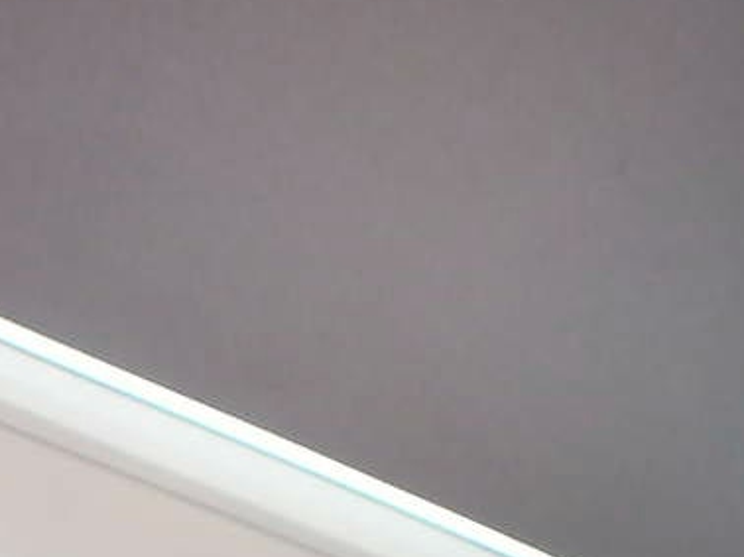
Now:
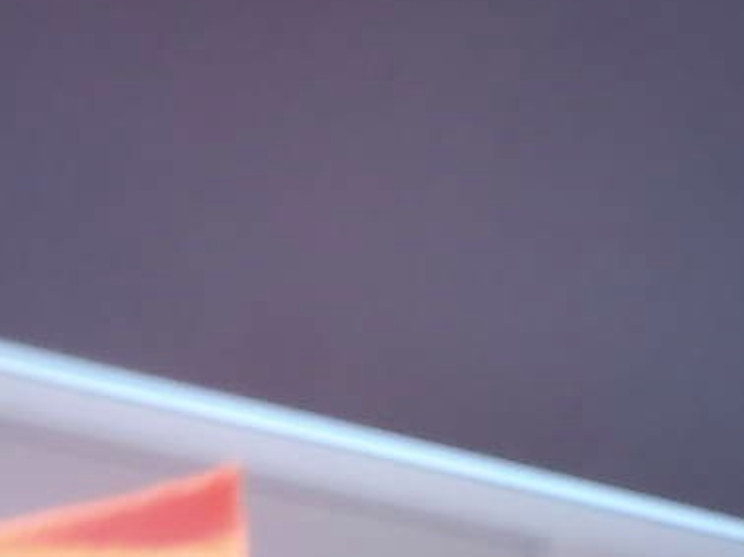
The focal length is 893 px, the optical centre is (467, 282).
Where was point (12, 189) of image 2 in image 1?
[19, 93]
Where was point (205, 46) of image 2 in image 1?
out of view
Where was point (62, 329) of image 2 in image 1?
[35, 280]
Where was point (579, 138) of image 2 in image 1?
[728, 172]
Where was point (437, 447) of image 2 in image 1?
[449, 503]
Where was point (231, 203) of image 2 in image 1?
[289, 166]
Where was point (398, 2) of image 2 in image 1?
out of view
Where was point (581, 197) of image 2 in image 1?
[707, 243]
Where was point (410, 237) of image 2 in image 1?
[492, 250]
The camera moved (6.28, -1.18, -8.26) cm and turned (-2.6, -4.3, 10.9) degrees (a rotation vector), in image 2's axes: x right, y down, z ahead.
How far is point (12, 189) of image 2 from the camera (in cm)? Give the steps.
Match in image 1: (19, 93)
Lens distortion: small
With the camera's turn undone = (19, 93) rotated by (2.6, 4.3, -10.9) degrees = (66, 138)
Parallax in x = 66 - 12 = 54 px
Pixels from centre = 66 - 467 = -401 px
Depth = (focal length × move right - pixels from centre × move ahead) / parallax = (893 × 6.28 - (-401) × (-8.26)) / 54 = (5608.04 - 3312.26) / 54 = 2295.78 / 54 = 42.5 cm
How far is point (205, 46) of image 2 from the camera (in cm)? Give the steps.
Match in image 1: out of view, so can't triangulate
Depth ≈ 39.3 cm
